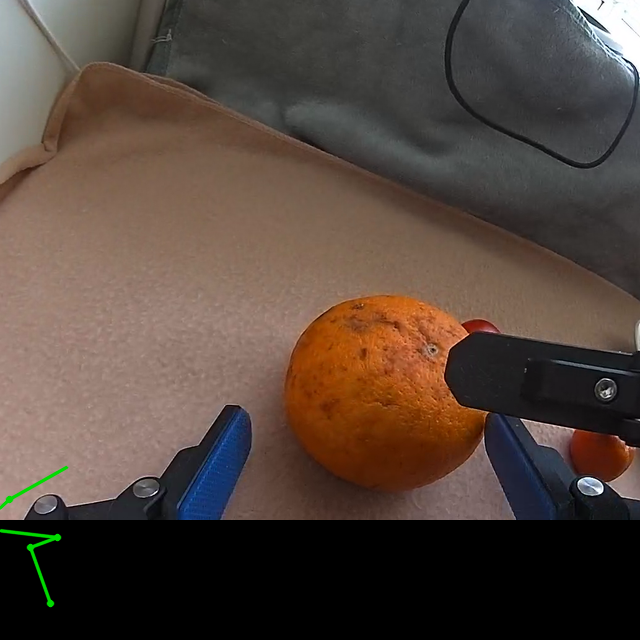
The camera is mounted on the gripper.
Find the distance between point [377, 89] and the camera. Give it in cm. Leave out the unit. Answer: 23.7
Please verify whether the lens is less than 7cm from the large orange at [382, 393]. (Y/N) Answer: N
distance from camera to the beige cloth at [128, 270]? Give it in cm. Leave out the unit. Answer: 15.2
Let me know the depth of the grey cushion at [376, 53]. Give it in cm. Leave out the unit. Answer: 22.1
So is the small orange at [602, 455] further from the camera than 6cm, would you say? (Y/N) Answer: Y
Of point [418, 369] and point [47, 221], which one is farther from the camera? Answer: point [47, 221]
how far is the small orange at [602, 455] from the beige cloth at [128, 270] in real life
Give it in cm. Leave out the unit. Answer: 24.6
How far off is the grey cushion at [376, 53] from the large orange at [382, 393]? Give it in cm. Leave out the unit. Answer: 21.2
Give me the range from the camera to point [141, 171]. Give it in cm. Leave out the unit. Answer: 19.9
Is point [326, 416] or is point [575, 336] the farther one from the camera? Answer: point [575, 336]
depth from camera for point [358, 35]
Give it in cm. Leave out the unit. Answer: 21.7
